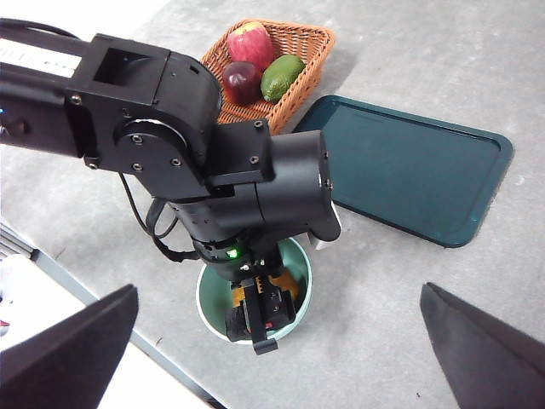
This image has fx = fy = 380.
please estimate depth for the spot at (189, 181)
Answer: Estimated at 0.219 m.
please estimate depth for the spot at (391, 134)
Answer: Estimated at 0.505 m.
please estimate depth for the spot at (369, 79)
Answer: Estimated at 0.577 m.
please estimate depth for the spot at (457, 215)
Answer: Estimated at 0.420 m.
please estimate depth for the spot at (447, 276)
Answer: Estimated at 0.391 m.
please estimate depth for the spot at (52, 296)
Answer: Estimated at 0.503 m.
